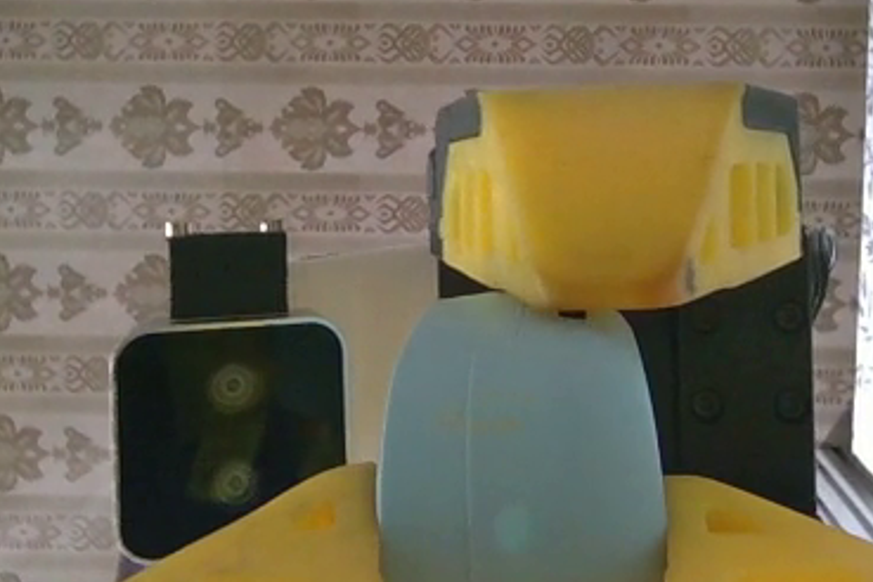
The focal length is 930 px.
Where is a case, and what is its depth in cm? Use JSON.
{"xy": [519, 507], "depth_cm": 8.3}
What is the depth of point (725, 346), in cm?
16.5
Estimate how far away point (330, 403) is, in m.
0.171
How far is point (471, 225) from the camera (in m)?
0.129
